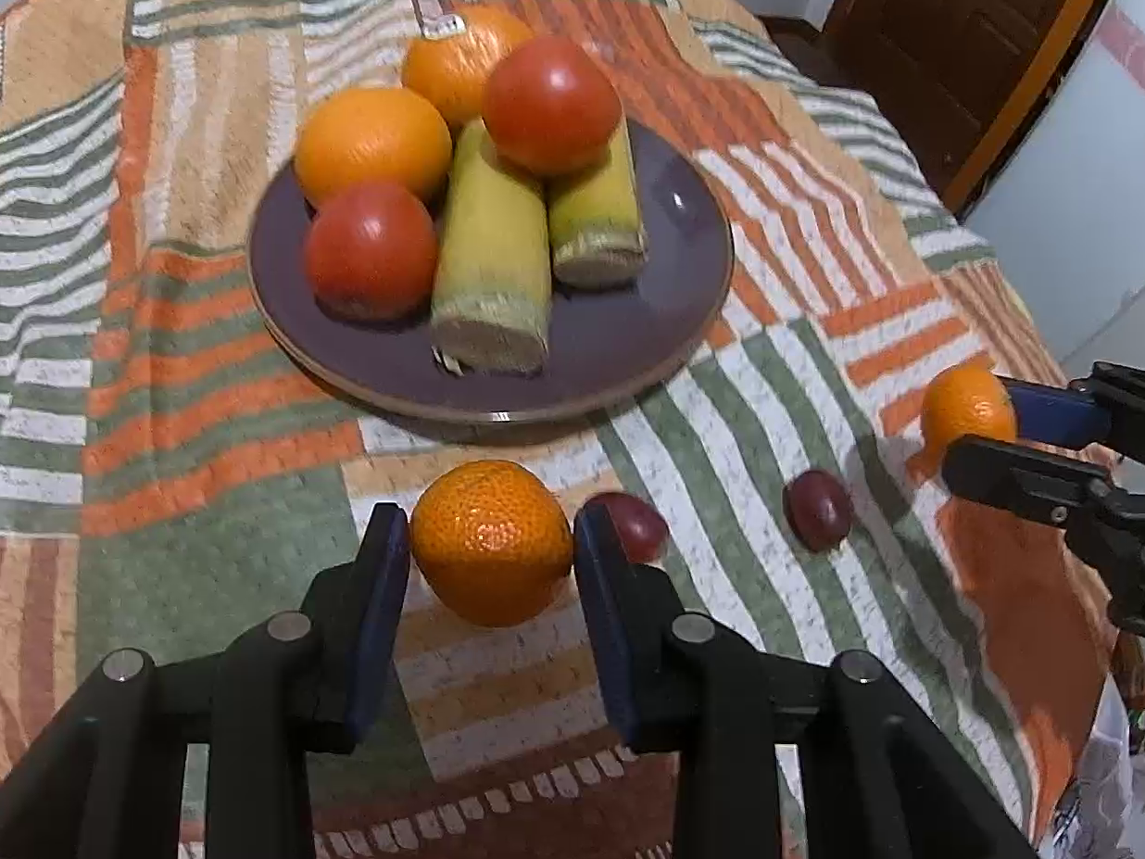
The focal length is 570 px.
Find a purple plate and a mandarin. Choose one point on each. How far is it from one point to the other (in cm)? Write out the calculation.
Purple plate: pixel (678, 259), depth ≈ 21.3 cm
Mandarin: pixel (490, 542), depth ≈ 10.8 cm
Difference across the image ≈ 10.7 cm
Depth difference = 21.3 − 10.8 = 10.5 cm
Distance = √(difference across the image² + depth difference²) = √(10.7² + 10.5²) = 15.0 cm
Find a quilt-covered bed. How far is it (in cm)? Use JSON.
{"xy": [30, 334], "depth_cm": 18.9}
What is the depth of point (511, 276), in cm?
17.0
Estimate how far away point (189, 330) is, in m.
0.19
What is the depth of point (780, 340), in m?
0.20
